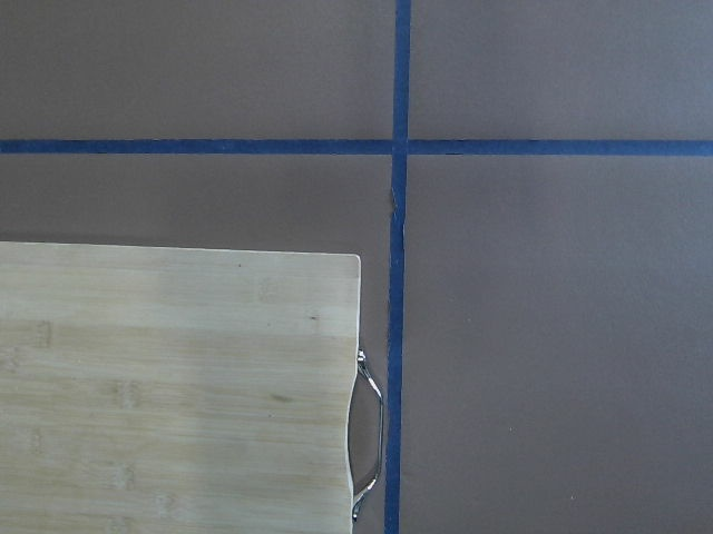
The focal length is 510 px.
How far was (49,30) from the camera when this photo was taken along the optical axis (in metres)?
0.370

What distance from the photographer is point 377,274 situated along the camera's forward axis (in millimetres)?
357

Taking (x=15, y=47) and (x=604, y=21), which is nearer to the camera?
(x=604, y=21)

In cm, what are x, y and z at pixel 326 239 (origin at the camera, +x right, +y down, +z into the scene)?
(-2.2, -1.8, 35.9)

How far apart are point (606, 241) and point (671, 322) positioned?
6.9 centimetres

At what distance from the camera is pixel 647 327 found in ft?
1.137

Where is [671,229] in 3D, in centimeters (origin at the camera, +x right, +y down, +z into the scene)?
(21.0, -2.4, 34.5)

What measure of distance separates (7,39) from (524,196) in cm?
38.7

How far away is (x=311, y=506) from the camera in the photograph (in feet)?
1.150

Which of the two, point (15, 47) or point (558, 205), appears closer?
point (558, 205)

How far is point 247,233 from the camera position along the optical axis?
1.189 feet

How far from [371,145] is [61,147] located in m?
0.223

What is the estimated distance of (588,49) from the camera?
34.7 centimetres

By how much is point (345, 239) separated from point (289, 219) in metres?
0.042

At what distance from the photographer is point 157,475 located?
1.162 ft

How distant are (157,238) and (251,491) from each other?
18.8 cm

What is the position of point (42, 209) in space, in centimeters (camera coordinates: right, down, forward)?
(-22.8, -4.0, 37.1)

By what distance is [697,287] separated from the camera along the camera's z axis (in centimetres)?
34.4

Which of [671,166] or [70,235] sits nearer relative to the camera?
[671,166]

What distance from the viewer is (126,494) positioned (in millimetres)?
355

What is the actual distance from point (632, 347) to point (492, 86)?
201 millimetres
